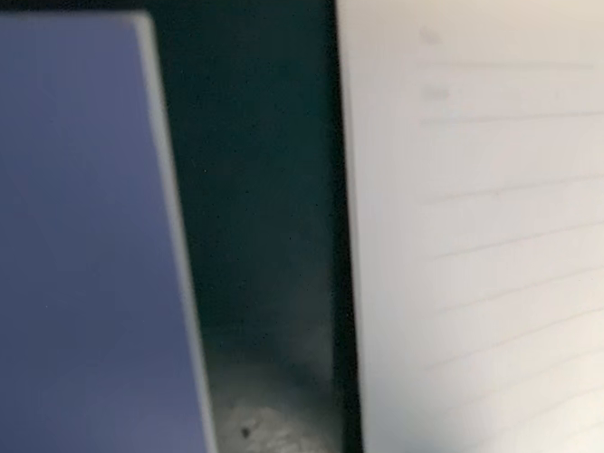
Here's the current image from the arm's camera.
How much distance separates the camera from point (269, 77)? 76 millimetres
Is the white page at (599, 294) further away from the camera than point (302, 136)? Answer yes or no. yes
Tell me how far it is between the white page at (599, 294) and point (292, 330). 57 millimetres
